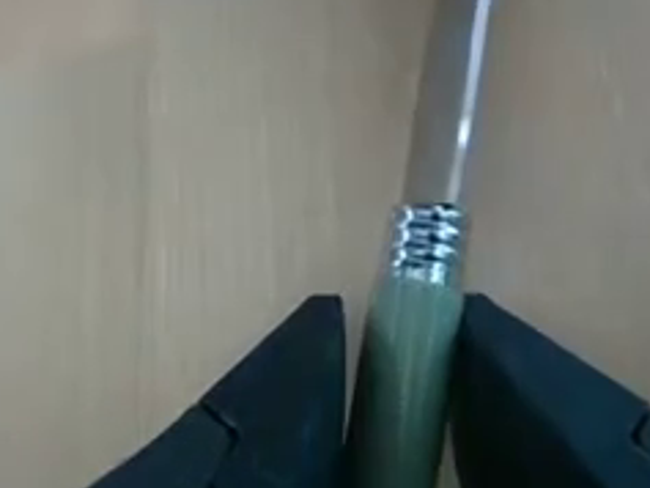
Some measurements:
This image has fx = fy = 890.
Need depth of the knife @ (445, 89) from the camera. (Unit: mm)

114 millimeters

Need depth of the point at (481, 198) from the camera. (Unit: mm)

111 millimeters

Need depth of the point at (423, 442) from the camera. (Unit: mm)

95 millimeters

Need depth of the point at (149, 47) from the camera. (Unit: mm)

129 millimeters

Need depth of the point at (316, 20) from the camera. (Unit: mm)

121 millimeters

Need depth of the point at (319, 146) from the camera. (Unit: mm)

119 millimeters

